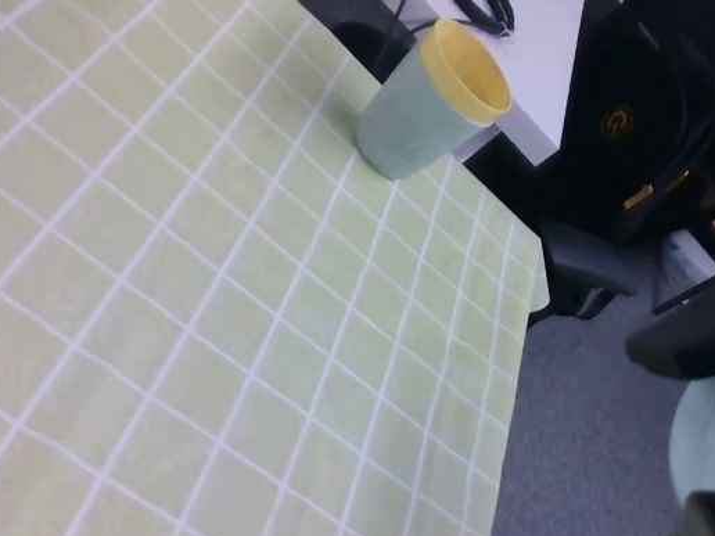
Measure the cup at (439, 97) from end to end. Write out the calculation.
Actual size ≈ 10.6 cm
Edge pixels: (373, 164), (487, 51)
Size in the image = √((487 − 373)² + (164 − 51)²) = 161 px
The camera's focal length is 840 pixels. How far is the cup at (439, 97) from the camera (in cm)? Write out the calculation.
Depth = focal length × actual size / size in the image = 840 × 10.6 / 161 = 55.3 cm
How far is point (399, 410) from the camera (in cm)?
47.8
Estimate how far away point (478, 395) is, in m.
0.542
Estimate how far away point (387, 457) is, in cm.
45.1
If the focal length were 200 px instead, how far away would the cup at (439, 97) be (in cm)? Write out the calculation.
Depth = focal length × actual size / size in the image = 200 × 10.6 / 161 = 13.2 cm
